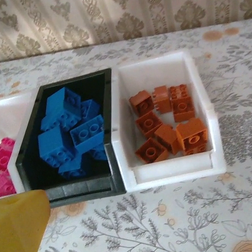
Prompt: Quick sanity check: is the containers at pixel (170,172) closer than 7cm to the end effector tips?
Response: no

